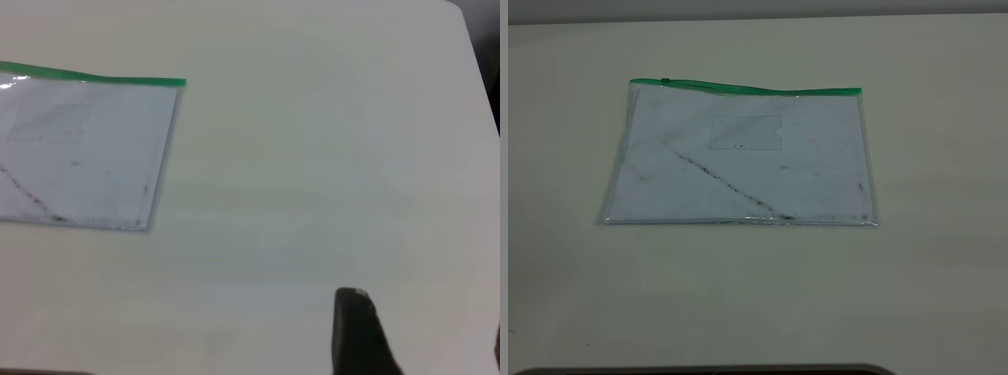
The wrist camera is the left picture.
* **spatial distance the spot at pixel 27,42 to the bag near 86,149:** 8.9 inches
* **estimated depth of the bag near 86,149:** 23.0 inches
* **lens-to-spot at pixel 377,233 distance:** 20.7 inches
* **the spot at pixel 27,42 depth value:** 27.1 inches
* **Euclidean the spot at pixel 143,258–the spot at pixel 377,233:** 10.1 inches
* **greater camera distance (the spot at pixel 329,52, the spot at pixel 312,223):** the spot at pixel 329,52
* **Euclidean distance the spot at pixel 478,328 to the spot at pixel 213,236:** 11.1 inches
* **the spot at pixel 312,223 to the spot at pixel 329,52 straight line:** 10.8 inches
